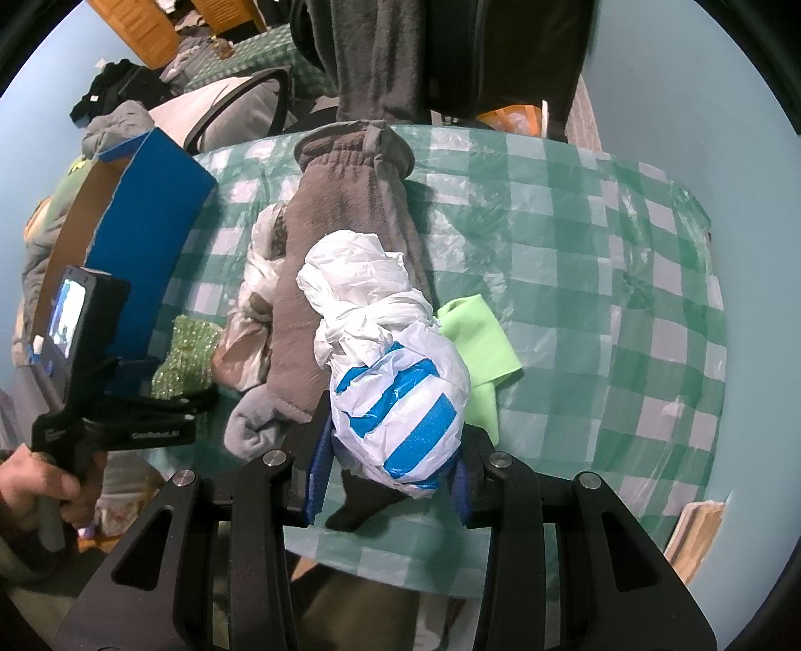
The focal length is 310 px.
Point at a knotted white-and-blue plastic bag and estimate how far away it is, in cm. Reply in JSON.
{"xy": [399, 378], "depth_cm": 8.6}
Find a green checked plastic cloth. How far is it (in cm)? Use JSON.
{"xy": [585, 252], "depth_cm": 19.2}
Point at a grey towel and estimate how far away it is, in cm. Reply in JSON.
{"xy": [371, 89], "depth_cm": 45.4}
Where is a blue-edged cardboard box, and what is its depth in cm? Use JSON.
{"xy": [137, 204], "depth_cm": 20.6}
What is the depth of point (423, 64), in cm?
35.9
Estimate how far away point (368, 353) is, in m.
0.090
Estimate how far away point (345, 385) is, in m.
0.091
